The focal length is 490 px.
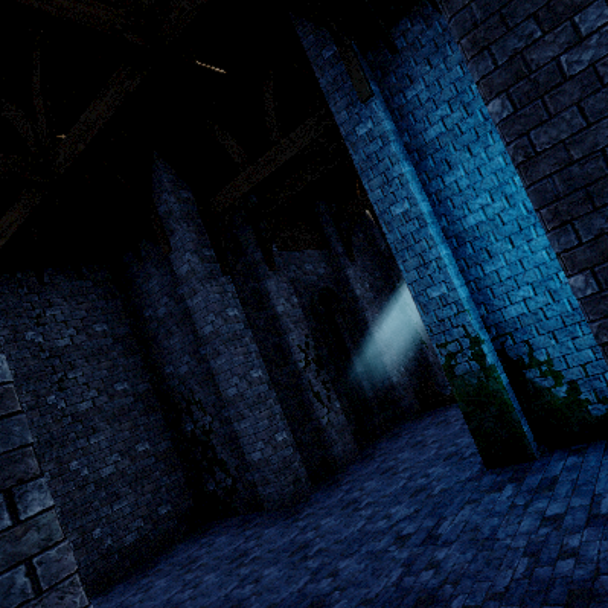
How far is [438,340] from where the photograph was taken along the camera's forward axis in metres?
7.79

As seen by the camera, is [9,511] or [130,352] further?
[130,352]

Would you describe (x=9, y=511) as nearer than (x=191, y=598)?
Yes

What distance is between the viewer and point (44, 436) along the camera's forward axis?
10.6m

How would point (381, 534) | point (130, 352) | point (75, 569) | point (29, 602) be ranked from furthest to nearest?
point (130, 352)
point (381, 534)
point (75, 569)
point (29, 602)

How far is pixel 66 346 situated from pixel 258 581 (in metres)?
7.26

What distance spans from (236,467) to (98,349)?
4.39 meters

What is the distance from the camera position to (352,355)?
574 inches

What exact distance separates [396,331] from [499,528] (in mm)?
11499

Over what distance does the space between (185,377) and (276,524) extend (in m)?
4.37

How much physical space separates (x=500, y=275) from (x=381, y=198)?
229cm

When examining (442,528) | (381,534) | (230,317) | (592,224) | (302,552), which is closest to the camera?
(592,224)

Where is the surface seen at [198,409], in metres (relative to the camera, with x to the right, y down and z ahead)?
(-2.53, 2.57, 12.08)

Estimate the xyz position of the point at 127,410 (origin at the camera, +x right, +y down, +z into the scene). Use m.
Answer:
(-4.23, 2.58, 12.06)

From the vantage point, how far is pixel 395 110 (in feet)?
26.3

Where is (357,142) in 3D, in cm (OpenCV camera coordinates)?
(92, -272, 821)

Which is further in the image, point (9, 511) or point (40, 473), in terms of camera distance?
point (40, 473)

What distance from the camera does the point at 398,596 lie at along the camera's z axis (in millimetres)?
5037

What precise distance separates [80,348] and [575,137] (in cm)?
1127

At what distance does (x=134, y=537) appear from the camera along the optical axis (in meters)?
11.1

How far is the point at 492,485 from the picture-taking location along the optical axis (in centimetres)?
695

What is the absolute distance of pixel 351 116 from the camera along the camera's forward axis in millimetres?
8207

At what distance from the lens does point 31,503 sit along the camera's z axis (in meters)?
2.97
